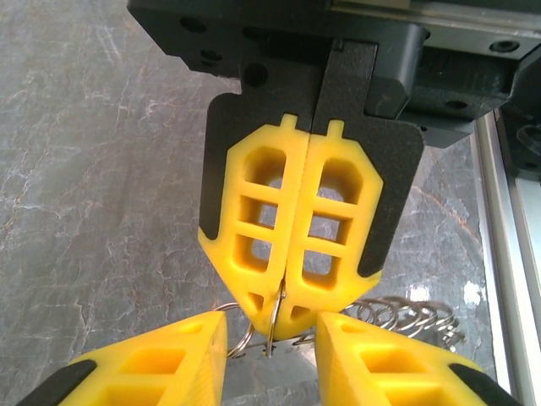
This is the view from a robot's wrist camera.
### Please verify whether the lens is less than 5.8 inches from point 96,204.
no

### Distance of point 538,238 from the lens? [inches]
approximately 10.8 inches

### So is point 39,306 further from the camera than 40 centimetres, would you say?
no

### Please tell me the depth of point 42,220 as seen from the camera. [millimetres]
approximately 271 millimetres

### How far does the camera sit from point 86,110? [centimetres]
approximately 35.0 centimetres

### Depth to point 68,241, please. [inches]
approximately 10.2 inches

